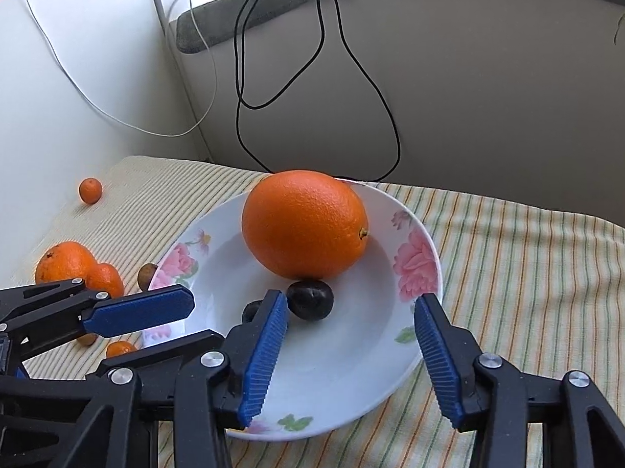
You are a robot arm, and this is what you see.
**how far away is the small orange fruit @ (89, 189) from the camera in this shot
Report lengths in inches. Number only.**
13.2

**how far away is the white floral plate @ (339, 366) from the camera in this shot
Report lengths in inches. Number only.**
5.7

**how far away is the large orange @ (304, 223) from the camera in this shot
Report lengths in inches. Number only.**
6.2

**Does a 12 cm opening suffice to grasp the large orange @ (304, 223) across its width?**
Yes.

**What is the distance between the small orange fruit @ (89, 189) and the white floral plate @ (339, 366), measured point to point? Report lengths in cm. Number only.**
42.7

